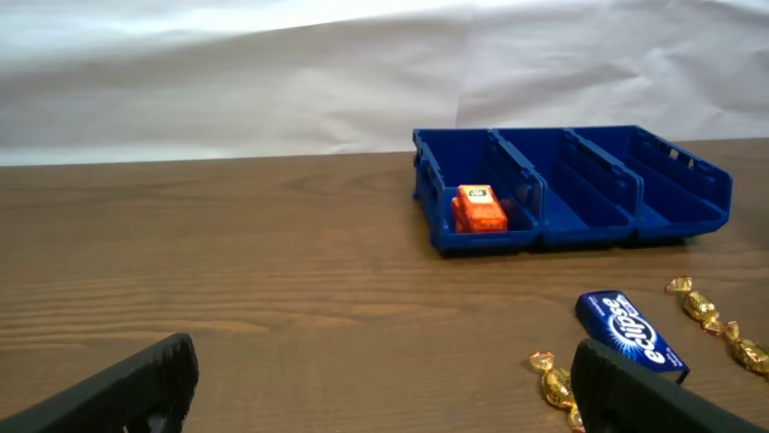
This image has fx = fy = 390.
Does the TCP fall short of the blue pack located at <615, 324> after 3 inches along its heading?
(a) Yes
(b) No
(a) Yes

How far laterally do the gripper fingers have to travel to be aligned with the orange box located at <484, 218>?
(a) right by 4 inches
(b) left by 4 inches
(a) right by 4 inches

Along the approach vector, what's the offset from the TCP to the orange box located at <484, 218>?
(a) 11 inches
(b) 6 inches
(a) 11 inches

What's the forward offset of the blue three-compartment tray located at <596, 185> from the fingertips along the tool axis?
(a) 14 inches
(b) 6 inches
(c) 3 inches
(d) 29 inches
(a) 14 inches

Say whether the blue three-compartment tray is left of the gripper.
(a) No
(b) Yes
(a) No

how far sideways is the blue pack located at <615, 324> from the tool tip
(a) right by 7 inches
(b) left by 7 inches
(a) right by 7 inches

